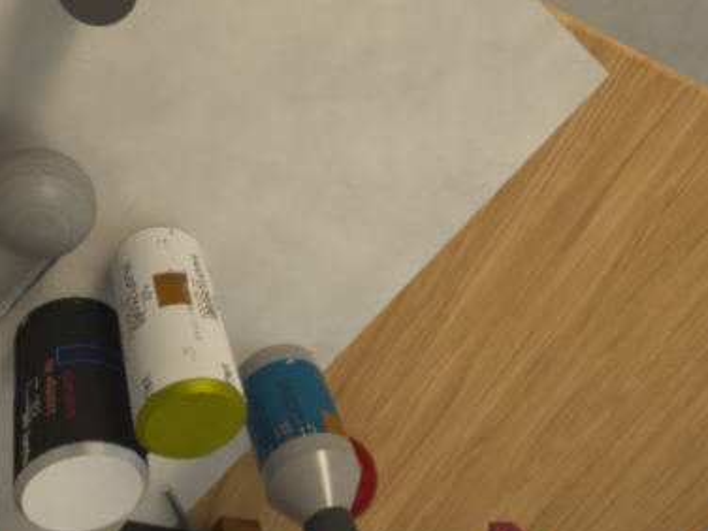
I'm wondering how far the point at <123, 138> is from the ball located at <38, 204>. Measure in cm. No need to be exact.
around 7 centimeters
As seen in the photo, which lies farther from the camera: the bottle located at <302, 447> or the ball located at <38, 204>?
the bottle
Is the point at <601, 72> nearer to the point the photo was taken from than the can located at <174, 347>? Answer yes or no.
no
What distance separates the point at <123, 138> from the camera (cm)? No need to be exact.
around 42 centimeters
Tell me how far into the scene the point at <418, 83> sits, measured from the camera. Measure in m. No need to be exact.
around 0.46 meters
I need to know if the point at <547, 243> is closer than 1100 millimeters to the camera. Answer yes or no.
yes
